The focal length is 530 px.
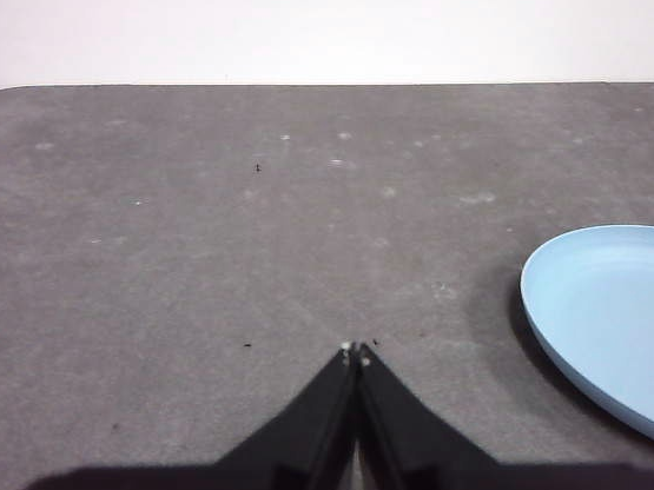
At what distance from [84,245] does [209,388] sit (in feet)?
0.589

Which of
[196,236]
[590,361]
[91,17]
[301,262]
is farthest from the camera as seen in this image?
[91,17]

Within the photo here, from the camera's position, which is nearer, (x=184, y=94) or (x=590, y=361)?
(x=590, y=361)

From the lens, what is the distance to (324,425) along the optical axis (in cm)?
9.0

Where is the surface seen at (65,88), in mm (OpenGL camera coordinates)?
(-344, 206, -733)

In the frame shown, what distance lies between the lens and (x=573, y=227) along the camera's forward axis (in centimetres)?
42.6

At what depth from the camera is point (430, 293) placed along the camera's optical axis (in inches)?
13.70

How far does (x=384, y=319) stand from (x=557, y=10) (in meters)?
0.628

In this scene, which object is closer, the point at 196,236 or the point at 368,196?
the point at 196,236

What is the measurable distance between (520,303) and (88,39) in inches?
25.59

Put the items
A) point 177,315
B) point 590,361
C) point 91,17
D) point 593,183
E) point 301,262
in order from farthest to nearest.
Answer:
point 91,17, point 593,183, point 301,262, point 177,315, point 590,361

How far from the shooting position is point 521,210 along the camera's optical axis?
1.482ft

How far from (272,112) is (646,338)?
0.490m

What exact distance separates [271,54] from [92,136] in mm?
276

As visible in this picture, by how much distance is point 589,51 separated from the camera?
0.775 meters

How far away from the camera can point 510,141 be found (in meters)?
0.585

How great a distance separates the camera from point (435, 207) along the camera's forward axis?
0.453 metres

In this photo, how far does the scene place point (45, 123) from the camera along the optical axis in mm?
620

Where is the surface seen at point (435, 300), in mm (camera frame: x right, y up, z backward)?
(70, -36, -342)

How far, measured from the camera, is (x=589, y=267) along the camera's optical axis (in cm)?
35.7

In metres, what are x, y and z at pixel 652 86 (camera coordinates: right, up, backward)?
(0.483, 0.236, -0.779)

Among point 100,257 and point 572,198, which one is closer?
point 100,257

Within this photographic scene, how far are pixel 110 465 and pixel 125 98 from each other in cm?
56.5
